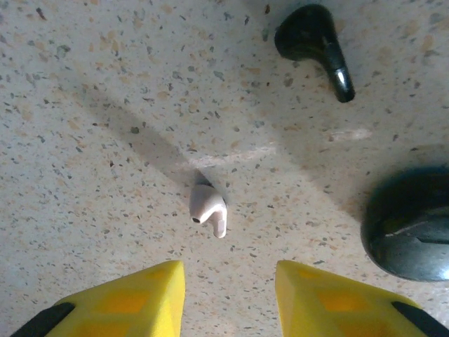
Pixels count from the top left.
**If this photo were turned upside down, which would then appear higher in it: the black earbud near (316, 43) or the pale whitish-pink earbud near (209, 208)?
(a) the pale whitish-pink earbud
(b) the black earbud**
a

**If the photo were read like a map with north at the top, which of the black earbud near (316, 43) or the pale whitish-pink earbud near (209, 208) would be further south?
(a) the pale whitish-pink earbud
(b) the black earbud**
a

**Suppose a leash fixed at the camera lets a toy go as far as the pale whitish-pink earbud near (209, 208) at most. Could the toy get to the black earbud near (316, 43)?
(a) yes
(b) no**
a

**To approach the pale whitish-pink earbud near (209, 208) from the side facing the black earbud near (316, 43), do I come in from the left or right, in the camera view?
(a) left
(b) right**
b

**Which object has less sideways clearance from the picture's right border, the black earbud near (316, 43) or the pale whitish-pink earbud near (209, 208)?
(a) the pale whitish-pink earbud
(b) the black earbud**
b

